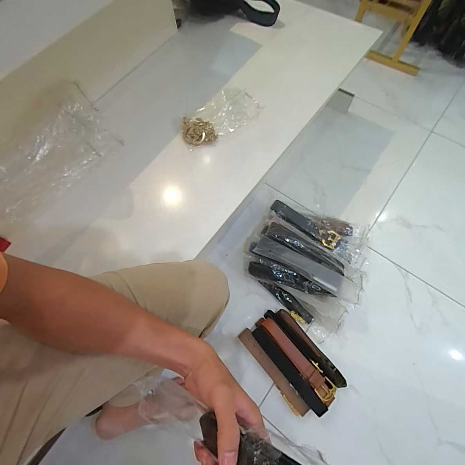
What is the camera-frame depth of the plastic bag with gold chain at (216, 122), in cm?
62.5
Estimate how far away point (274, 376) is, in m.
0.66
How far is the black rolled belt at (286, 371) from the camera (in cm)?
64.8
